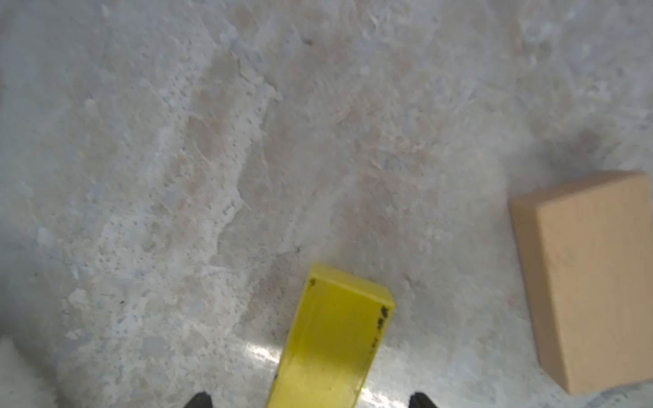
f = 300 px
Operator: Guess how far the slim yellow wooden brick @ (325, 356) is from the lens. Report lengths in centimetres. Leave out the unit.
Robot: 9.4
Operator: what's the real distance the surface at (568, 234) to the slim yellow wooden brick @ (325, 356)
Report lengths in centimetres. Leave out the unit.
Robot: 7.8
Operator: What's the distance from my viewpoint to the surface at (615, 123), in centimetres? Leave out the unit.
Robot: 9.7
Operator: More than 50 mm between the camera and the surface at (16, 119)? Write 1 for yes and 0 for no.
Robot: 1
